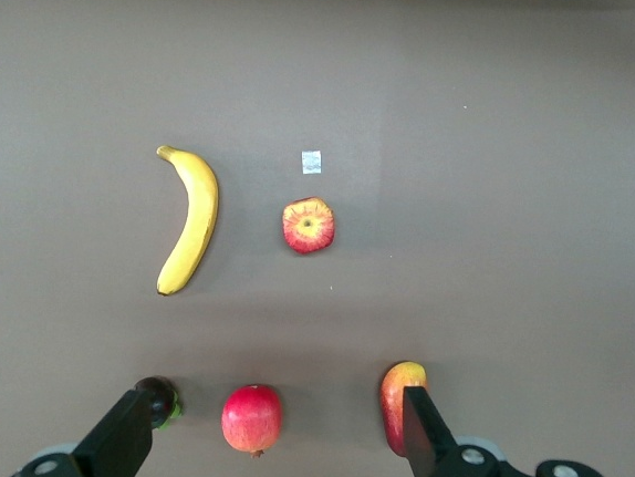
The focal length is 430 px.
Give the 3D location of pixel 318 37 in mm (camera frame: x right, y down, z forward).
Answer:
(0, -262, 555)

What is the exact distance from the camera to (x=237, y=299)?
1.870ft

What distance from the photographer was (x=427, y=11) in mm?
560

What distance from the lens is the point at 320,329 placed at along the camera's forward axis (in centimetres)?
57.5

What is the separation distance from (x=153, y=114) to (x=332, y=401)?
44.9cm

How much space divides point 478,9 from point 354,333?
45.8 cm

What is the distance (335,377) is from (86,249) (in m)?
0.374

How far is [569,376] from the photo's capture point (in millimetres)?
590

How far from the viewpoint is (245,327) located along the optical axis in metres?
0.572

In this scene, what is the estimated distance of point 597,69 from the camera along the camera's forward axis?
57.2 cm

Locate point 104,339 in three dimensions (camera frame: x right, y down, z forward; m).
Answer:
(-0.286, 0.135, 0.565)

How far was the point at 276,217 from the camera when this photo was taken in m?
0.566

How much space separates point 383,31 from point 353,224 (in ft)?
0.836

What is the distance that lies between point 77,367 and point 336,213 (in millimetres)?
405

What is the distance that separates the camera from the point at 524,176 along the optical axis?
57.5cm

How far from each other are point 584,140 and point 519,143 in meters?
0.089

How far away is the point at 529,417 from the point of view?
1.940 feet

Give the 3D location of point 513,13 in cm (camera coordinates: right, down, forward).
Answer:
(25.8, -29.6, 56.4)
